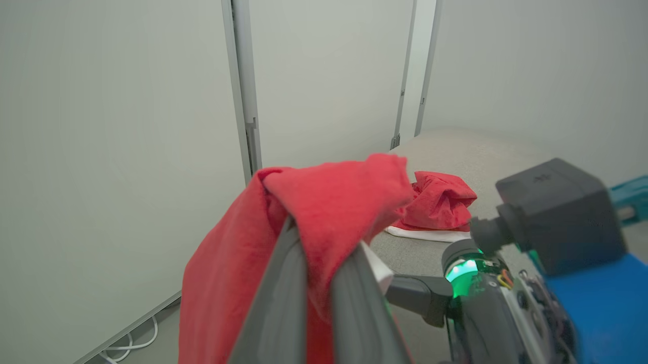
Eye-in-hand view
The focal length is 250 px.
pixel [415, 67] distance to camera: 132.3 cm.
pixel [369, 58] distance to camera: 108.9 cm.
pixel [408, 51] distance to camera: 132.4 cm.
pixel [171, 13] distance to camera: 49.4 cm.
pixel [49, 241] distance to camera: 42.6 cm.
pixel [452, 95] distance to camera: 127.0 cm.
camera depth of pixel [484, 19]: 107.8 cm.
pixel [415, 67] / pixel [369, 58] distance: 37.7 cm.
